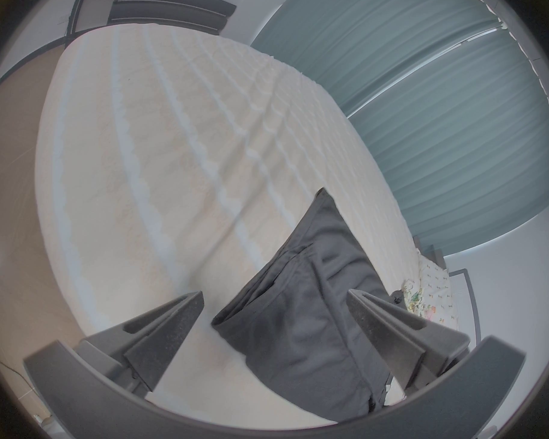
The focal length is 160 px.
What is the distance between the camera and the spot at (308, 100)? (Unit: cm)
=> The range from the camera to the spot at (308, 100) is 51.9 centimetres.
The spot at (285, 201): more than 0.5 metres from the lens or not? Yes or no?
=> No.
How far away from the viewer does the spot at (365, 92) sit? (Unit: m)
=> The spot at (365, 92) sits 1.023 metres from the camera.
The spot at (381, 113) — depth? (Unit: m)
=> From where the picture was taken, the spot at (381, 113) is about 1.040 metres away.
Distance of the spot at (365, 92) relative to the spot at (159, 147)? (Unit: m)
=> The Euclidean distance from the spot at (159, 147) to the spot at (365, 92) measures 1.661 metres.
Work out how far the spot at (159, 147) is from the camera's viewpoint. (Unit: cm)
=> The spot at (159, 147) has a depth from the camera of 13.5 centimetres.
